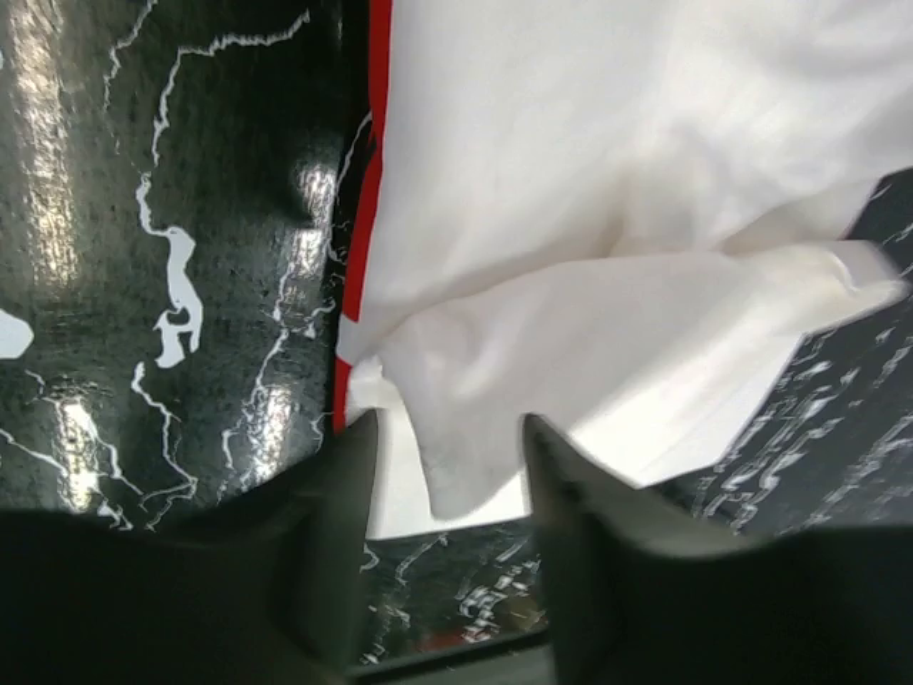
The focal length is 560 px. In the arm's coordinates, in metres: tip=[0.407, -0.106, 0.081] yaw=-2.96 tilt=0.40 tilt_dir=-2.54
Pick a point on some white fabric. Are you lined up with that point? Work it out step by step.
White fabric: pixel (622, 181)
Where the gripper would land: (423, 363)
Gap right in the picture ≈ 0.072 m
Gap up in the picture ≈ 0.039 m
Picture right, in the arm's axes = (cos(yaw), sin(yaw)) = (cos(-2.96), sin(-2.96)) = (-0.984, -0.181)
Picture up, in the arm's axes = (-sin(yaw), cos(yaw)) = (0.181, -0.984)
Move = gap right × picture right + gap up × picture up = 0.072 × (-0.984, -0.181) + 0.039 × (0.181, -0.984) = (-0.064, -0.051) m
Goal = tip + move = (0.407, -0.106) + (-0.064, -0.051) = (0.343, -0.157) m
Length of the move = √((-0.064)² + (-0.051)²) = 0.082 m
Lined up (within 0.02 m)? 0.082 ≥ 0.02, so no
